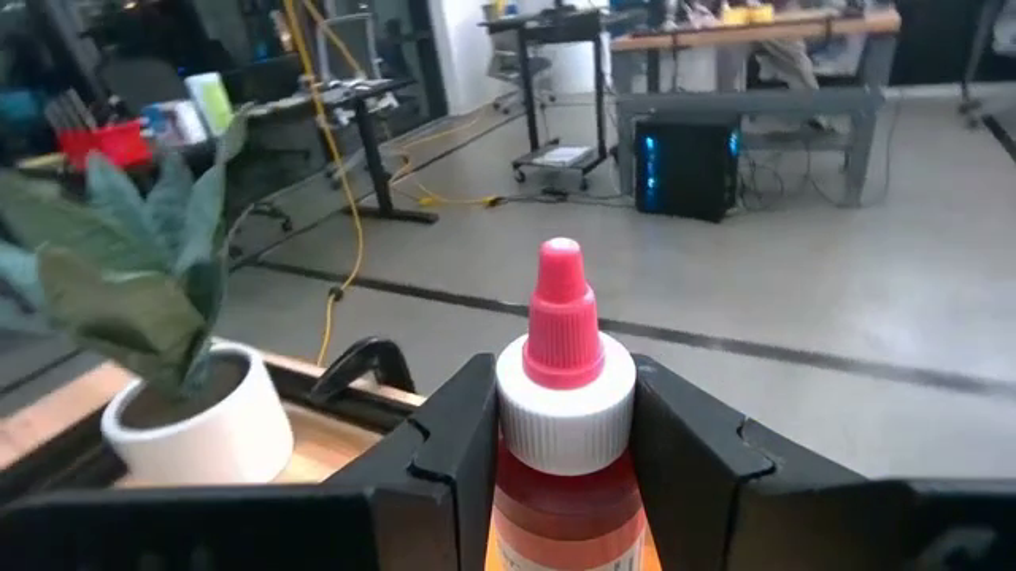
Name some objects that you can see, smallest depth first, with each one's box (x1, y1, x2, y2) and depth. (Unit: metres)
potted green plant: [0, 109, 294, 484], 0.254 m
wooden workbench: [0, 354, 660, 571], 0.371 m
red plastic basket: [57, 121, 152, 170], 1.607 m
black desk: [17, 111, 276, 200], 1.760 m
black desk: [251, 78, 438, 224], 2.390 m
black computer tower: [635, 119, 740, 222], 2.416 m
office chair: [97, 56, 310, 232], 2.510 m
black rolling cart: [481, 6, 608, 190], 2.774 m
black desk: [959, 0, 1006, 128], 3.342 m
office chair: [483, 5, 556, 114], 4.668 m

